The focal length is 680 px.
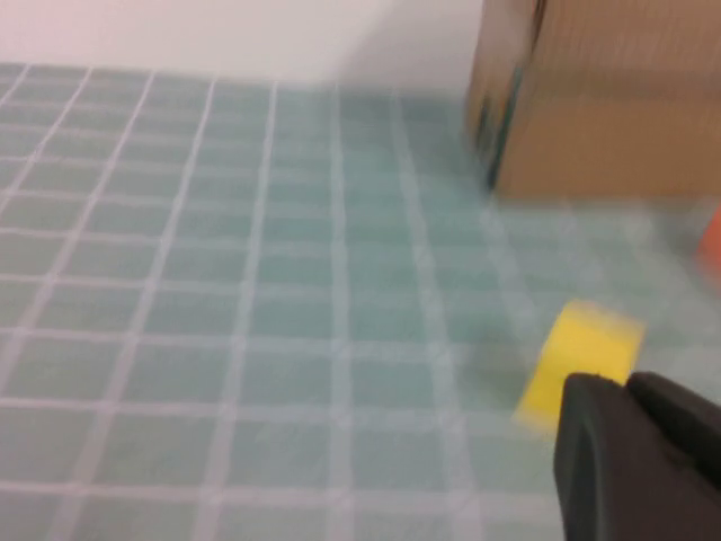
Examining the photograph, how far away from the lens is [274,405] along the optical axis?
0.296m

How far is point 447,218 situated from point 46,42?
35.5cm

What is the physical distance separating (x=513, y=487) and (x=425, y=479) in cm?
3.6

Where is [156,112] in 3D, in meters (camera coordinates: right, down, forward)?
(-0.148, -0.124, 0.508)

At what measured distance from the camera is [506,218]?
43.3cm

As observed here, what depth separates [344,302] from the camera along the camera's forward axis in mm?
355

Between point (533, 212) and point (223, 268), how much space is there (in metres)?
0.204

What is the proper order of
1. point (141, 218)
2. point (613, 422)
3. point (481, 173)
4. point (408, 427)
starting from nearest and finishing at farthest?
point (613, 422), point (408, 427), point (141, 218), point (481, 173)

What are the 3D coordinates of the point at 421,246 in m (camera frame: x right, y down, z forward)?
(0.039, -0.020, 0.402)

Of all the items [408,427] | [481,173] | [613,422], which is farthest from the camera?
[481,173]

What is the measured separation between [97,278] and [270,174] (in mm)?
144

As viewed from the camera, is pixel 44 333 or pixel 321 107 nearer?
pixel 44 333

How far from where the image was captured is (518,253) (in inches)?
15.92

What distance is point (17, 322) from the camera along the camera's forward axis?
32.2cm

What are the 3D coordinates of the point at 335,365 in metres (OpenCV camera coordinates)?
(-0.010, 0.040, 0.319)

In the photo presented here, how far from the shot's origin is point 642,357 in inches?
13.47

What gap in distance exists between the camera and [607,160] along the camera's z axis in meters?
0.434

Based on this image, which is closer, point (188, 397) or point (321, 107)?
point (188, 397)

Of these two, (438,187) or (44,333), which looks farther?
(438,187)

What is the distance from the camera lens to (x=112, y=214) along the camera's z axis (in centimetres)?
40.0

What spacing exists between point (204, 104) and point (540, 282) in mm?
294

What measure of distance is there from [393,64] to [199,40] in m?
0.156

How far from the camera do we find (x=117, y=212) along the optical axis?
402 millimetres
